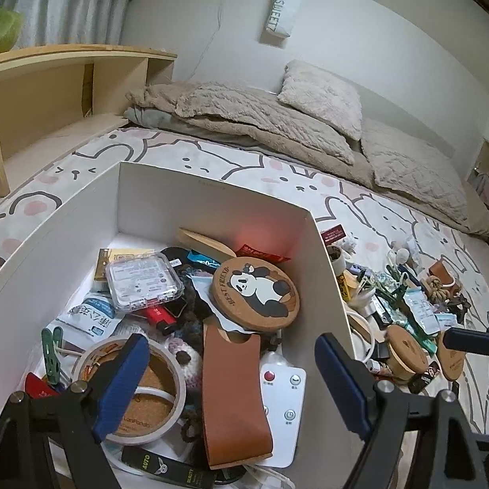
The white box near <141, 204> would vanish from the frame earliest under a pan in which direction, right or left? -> Right
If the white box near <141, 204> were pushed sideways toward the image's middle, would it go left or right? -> Right
